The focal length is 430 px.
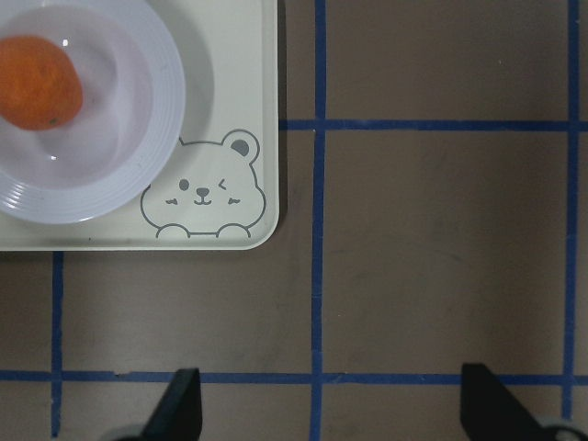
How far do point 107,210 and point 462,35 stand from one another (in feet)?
1.20

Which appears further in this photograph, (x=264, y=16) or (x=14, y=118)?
(x=264, y=16)

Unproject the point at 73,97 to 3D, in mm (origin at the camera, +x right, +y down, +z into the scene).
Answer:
(-192, -106, 367)

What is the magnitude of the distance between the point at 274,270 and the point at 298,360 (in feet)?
0.29

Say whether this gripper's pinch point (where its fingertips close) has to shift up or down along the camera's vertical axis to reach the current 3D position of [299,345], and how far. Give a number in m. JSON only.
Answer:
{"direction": "down", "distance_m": 0.060}

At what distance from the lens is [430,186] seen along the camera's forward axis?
397 mm

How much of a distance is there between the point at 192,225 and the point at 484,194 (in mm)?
273

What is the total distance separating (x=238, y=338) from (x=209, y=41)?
0.28 metres

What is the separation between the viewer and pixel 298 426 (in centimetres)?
40.1

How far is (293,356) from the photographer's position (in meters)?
0.40

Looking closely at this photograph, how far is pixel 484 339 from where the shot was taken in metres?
0.40

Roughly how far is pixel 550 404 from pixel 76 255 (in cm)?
46.6

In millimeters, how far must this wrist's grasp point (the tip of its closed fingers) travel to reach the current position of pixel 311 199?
250

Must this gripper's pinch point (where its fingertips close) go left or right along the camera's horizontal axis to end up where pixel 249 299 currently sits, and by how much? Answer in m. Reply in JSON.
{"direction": "left", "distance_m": 0.055}

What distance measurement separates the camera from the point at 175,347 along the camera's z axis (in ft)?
1.31

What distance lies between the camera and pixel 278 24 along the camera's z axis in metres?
0.40

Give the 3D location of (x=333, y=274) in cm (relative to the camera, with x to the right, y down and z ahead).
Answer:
(3.5, 5.0, 39.9)

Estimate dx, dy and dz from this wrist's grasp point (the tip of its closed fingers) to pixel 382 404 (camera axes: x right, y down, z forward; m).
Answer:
(0.069, 0.115, 0.240)

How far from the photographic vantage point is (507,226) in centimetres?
39.7

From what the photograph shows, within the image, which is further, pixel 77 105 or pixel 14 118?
pixel 77 105

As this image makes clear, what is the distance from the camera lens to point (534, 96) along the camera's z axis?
1.295ft

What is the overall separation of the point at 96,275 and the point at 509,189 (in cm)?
39.1

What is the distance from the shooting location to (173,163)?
0.40m

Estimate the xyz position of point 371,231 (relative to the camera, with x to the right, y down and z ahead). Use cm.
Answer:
(7.1, 1.1, 39.8)
